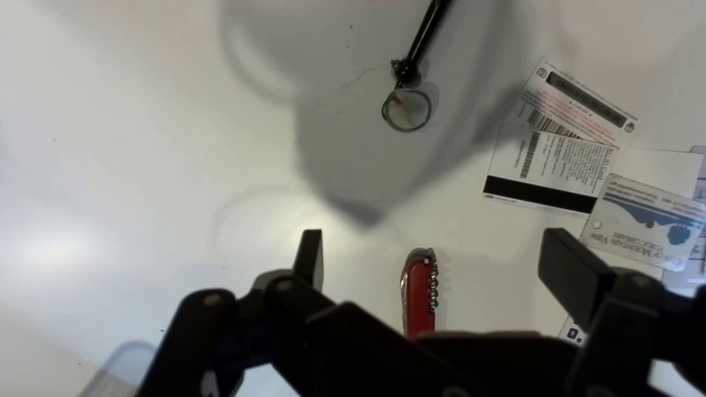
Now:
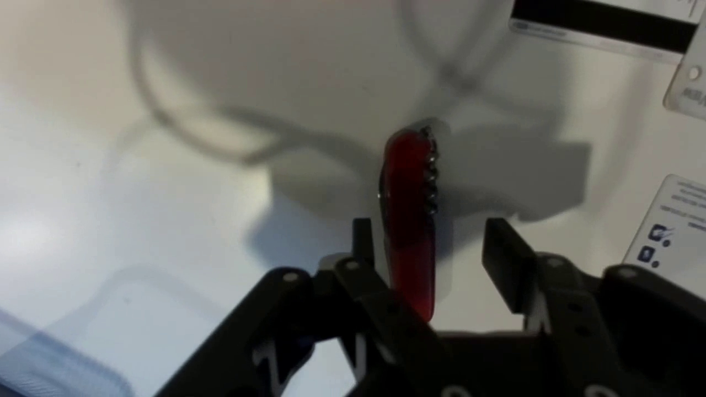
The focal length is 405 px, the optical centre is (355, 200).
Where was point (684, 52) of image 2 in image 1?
[589, 212]
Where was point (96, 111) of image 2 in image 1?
[233, 237]
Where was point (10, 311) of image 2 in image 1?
hidden
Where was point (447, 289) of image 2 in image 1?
hidden
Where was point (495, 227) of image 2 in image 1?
on the gripper
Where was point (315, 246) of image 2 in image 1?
hidden
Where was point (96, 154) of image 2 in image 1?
[230, 262]
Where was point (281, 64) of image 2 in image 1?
[345, 214]
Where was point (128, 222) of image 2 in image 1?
hidden
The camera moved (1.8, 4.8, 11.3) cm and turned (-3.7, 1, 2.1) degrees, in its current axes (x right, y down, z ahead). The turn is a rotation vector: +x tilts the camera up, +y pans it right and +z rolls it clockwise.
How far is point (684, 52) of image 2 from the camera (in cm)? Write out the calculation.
In image 1: (589, 212)
Lens distortion: small
With the camera's turn undone = (589, 212) rotated by (3.7, -1, -2.1) degrees = (580, 177)
Shift in y = 177 − 52 = 125 px
Pixels from centre = 177 − 200 = -23 px
Depth = (focal length × move down − pixels from centre × move ahead) ÷ shift = (405 × 4.8 − (-23) × 11.3) ÷ 125 = (1944 − (-259.9)) ÷ 125 = 2203.9 ÷ 125 = 17.6 cm
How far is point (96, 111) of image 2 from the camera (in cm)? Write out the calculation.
In image 1: (233, 237)
Lens distortion: small
With the camera's turn undone = (233, 237) rotated by (3.7, -1, -2.1) degrees = (227, 215)
Shift in x = 227 − 96 = 131 px
Pixels from centre = 227 − 355 = -128 px
Depth = (focal length × move right − pixels from centre × move ahead) ÷ shift = (405 × 1.8 − (-128) × 11.3) ÷ 131 = (729 − (-1446.4)) ÷ 131 = 2175.4 ÷ 131 = 16.6 cm
